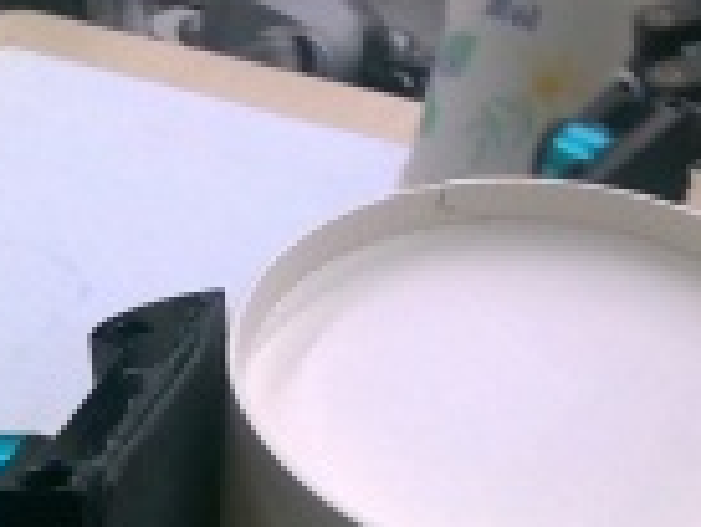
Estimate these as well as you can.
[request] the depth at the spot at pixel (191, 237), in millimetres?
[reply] 484 millimetres
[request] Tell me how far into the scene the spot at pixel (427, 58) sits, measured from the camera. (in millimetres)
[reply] 2130 millimetres
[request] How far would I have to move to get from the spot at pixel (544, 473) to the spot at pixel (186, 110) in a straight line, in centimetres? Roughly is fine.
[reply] 55 centimetres
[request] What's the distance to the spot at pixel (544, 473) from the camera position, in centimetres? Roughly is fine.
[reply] 8 centimetres
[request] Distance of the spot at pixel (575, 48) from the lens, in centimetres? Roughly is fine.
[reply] 28 centimetres
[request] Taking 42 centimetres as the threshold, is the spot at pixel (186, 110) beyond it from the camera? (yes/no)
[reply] yes
